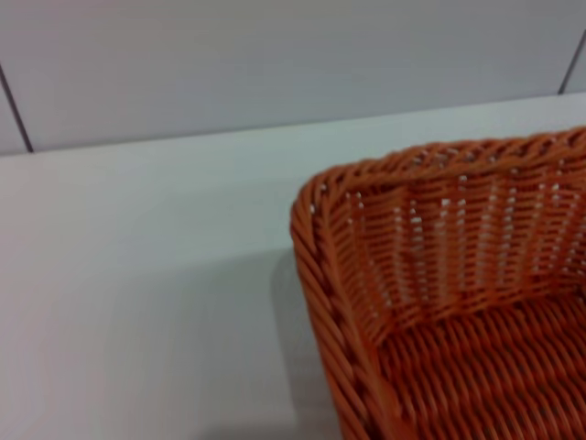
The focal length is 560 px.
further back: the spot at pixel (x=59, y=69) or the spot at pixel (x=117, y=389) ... the spot at pixel (x=59, y=69)
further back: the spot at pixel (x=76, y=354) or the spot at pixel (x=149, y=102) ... the spot at pixel (x=149, y=102)
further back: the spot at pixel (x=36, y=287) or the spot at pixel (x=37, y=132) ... the spot at pixel (x=37, y=132)
